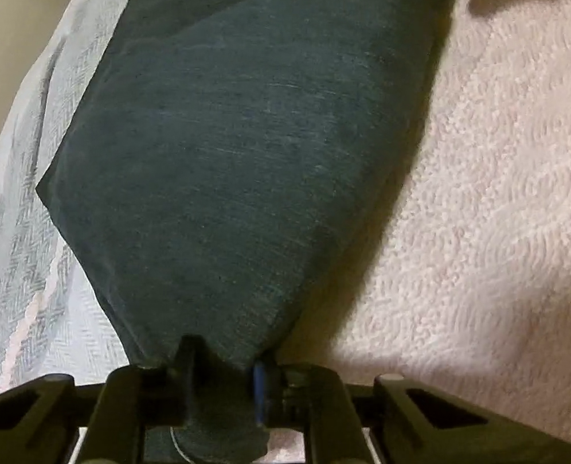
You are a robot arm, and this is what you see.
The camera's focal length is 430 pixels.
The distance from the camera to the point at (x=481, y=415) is 3.1 inches.
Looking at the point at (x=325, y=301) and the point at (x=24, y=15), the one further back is the point at (x=24, y=15).
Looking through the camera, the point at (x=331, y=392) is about 3.6 inches away.
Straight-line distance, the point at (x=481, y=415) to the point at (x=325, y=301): 3.8 inches.
